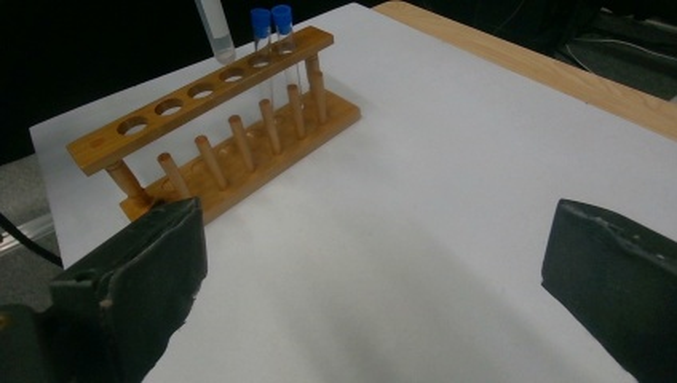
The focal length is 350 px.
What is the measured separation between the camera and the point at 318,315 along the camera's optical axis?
0.240 meters

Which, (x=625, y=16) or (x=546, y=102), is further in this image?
(x=625, y=16)

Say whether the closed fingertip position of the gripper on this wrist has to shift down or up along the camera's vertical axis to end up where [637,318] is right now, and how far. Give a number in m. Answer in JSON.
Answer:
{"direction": "down", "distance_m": 0.017}

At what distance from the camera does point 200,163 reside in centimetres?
33.2

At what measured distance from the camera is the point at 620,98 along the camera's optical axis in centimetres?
40.2

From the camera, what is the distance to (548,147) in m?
0.331

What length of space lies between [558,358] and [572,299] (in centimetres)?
17.5

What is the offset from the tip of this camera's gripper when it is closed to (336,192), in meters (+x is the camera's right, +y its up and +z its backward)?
(-0.010, 0.006, -0.201)

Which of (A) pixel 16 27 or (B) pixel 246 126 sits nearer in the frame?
(B) pixel 246 126

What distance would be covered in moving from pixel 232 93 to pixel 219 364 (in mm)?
203

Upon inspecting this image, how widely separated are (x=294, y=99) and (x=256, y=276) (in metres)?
0.155

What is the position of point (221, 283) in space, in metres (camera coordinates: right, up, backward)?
(-0.088, -0.070, -0.261)

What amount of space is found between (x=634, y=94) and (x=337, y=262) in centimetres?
40.9

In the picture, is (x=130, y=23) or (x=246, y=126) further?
(x=130, y=23)

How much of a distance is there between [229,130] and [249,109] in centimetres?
4.0

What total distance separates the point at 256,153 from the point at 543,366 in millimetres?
278

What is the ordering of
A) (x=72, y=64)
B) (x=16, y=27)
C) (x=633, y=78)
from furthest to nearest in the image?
(x=633, y=78), (x=72, y=64), (x=16, y=27)

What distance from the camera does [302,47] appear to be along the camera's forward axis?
0.321m

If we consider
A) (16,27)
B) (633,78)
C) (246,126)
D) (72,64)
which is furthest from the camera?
(633,78)

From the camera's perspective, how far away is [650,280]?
60mm

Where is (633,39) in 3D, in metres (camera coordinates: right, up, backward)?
(1.366, 0.705, -1.597)

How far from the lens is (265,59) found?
314mm

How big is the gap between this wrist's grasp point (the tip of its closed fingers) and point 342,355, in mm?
147

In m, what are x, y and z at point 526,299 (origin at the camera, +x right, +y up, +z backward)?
(0.129, -0.074, -0.236)

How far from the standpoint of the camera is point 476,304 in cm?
23.7

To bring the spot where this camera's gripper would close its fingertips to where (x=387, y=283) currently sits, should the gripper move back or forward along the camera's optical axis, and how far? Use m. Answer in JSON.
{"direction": "forward", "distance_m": 0.140}

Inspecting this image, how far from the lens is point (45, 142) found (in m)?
0.395
